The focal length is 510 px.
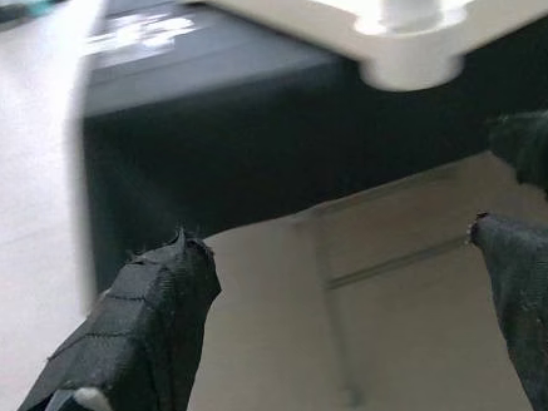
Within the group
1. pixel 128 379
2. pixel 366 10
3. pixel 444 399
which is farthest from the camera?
pixel 444 399

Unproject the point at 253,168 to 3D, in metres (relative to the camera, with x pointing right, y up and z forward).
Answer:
(-0.011, 0.021, 0.285)

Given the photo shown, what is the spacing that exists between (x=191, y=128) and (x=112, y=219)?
0.067 meters

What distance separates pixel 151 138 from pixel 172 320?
20.2 centimetres

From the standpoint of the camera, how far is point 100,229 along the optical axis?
11.12 inches

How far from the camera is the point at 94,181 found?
0.274 meters

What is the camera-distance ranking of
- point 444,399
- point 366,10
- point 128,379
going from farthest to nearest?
point 444,399, point 366,10, point 128,379

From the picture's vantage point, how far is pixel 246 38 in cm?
31.2

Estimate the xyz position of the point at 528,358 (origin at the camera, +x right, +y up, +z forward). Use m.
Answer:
(0.041, -0.025, 0.079)

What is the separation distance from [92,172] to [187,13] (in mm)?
169

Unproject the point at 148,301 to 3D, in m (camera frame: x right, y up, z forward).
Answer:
(-0.018, -0.014, 0.076)

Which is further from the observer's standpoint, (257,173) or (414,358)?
(414,358)

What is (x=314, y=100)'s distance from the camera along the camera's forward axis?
0.268 meters

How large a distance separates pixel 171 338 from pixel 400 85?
0.681ft

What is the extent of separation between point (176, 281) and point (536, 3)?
0.827ft

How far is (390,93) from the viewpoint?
26.7 centimetres

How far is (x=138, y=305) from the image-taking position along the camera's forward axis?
75 millimetres

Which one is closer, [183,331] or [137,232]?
[183,331]

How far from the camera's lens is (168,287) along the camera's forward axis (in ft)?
0.268

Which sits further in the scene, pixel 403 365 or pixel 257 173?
pixel 403 365

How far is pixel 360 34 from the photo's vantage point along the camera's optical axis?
248 mm

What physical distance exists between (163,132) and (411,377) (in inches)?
27.56

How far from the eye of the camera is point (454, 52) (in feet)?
0.811
